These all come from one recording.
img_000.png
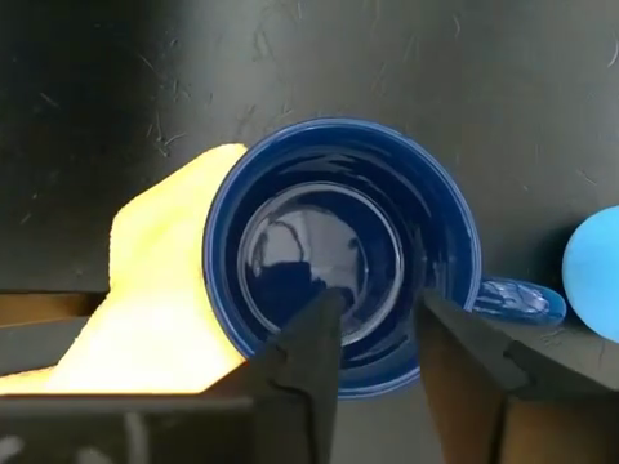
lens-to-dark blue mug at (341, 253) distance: 239 mm
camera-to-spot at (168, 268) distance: 202 mm
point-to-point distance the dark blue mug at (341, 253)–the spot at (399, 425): 103 mm
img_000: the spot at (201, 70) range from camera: 250 mm
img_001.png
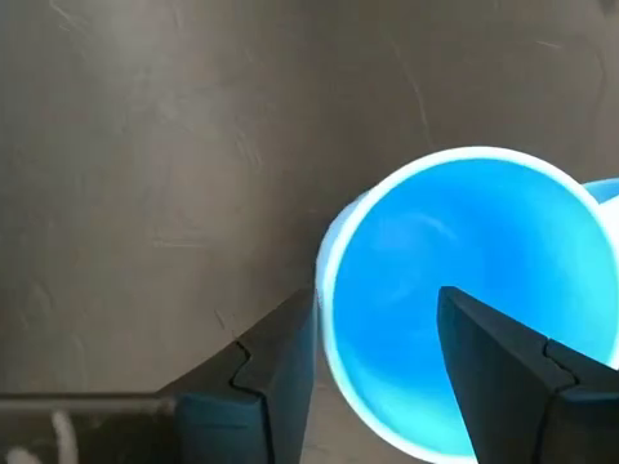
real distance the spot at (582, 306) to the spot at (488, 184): 48 mm
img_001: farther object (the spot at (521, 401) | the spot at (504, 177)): the spot at (504, 177)
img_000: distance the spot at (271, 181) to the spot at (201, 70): 103 mm
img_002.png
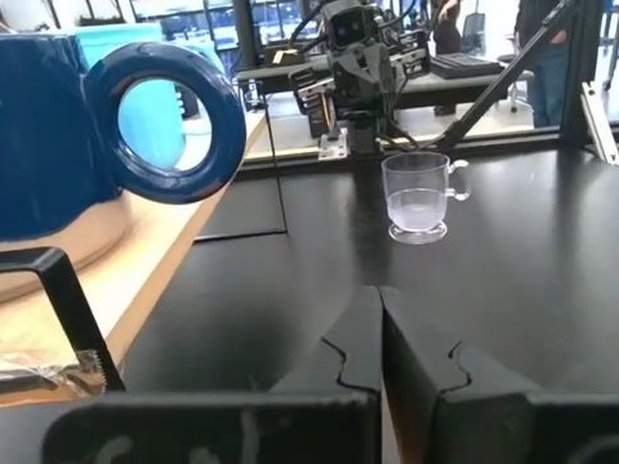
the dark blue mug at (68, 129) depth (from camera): 158 mm
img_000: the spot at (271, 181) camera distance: 193 mm
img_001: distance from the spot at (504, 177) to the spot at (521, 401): 81 mm
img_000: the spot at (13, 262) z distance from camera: 225 mm
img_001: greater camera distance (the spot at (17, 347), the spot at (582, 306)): the spot at (17, 347)
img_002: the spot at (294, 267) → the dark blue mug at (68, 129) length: 308 mm
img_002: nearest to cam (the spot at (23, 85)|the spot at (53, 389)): the spot at (53, 389)
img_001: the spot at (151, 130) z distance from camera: 198 mm
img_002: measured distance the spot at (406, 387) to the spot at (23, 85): 152 mm
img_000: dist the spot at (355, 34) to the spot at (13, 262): 233 mm
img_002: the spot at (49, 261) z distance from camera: 108 mm
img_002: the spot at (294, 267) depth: 448 mm
